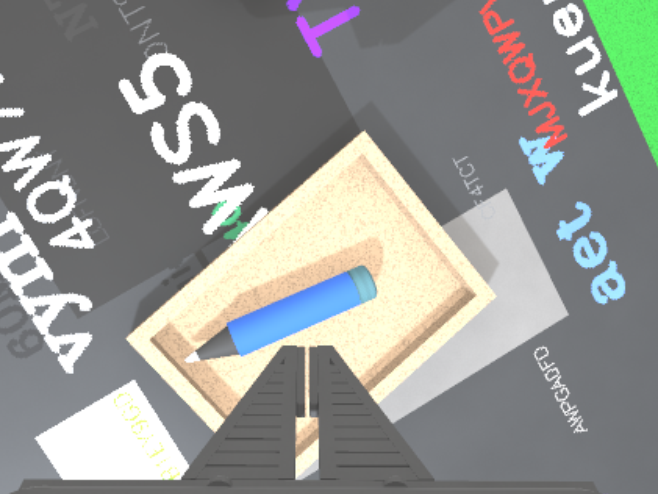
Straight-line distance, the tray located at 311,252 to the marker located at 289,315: 0.032 metres.
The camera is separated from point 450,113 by 0.276 metres.
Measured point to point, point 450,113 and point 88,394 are 0.204 metres apart.
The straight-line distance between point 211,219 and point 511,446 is 0.180 metres.
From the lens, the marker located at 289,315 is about 0.245 metres away.
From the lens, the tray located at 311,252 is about 0.262 metres away.
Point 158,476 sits 0.253 metres from the camera.
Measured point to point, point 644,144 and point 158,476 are 0.275 metres apart.
